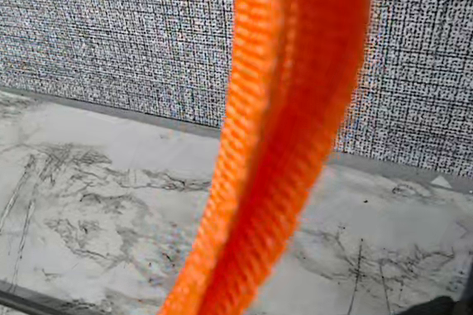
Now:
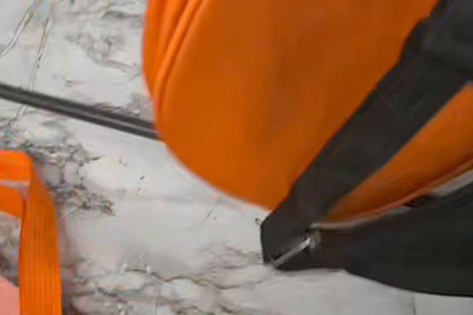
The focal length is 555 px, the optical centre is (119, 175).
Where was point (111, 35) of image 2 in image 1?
[87, 220]
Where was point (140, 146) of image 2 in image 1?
out of view
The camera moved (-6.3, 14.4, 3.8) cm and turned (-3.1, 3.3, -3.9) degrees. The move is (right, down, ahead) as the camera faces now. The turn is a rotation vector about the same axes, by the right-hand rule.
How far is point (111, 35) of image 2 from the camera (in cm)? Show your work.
Same point in image 1: (87, 220)
Lens distortion: small, but non-square pixels can throw off triangulation
Depth by eye ≈ 57.9 cm
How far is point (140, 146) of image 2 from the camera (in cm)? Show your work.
Same point in image 1: out of view, so can't triangulate
Depth by eye ≈ 48.5 cm
